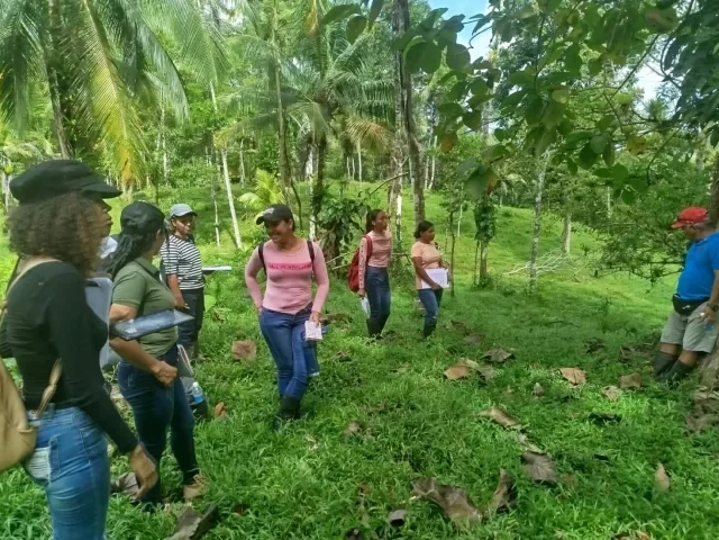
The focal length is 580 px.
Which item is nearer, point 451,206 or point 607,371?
point 607,371

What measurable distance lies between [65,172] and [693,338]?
4.75 meters

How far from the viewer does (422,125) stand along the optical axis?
29519mm

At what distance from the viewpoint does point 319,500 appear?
10.0ft

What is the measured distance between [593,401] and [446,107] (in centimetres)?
322

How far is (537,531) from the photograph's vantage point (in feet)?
9.16

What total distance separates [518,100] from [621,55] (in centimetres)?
43

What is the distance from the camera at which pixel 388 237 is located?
6561 millimetres

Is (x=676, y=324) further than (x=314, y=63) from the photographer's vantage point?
No

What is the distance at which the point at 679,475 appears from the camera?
10.7 ft

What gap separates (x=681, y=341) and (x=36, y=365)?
16.3 feet

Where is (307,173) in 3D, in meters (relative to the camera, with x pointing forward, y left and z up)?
(26.90, 2.42, 4.46)

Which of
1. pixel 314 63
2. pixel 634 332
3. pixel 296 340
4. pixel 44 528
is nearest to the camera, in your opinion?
pixel 44 528

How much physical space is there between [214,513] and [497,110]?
2352mm

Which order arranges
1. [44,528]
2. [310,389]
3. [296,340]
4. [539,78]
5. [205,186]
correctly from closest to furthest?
[539,78], [44,528], [296,340], [310,389], [205,186]

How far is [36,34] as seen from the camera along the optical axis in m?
9.69

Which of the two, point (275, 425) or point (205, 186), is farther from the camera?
point (205, 186)

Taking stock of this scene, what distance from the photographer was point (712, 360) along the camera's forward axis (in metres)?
4.58

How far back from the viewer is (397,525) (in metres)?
2.83

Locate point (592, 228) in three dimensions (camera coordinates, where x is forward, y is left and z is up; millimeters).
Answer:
(10046, -4050, 712)

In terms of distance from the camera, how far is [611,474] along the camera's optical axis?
3.28 m

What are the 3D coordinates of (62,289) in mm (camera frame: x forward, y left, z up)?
(1658, 848, -56)

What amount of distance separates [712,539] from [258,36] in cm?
1772
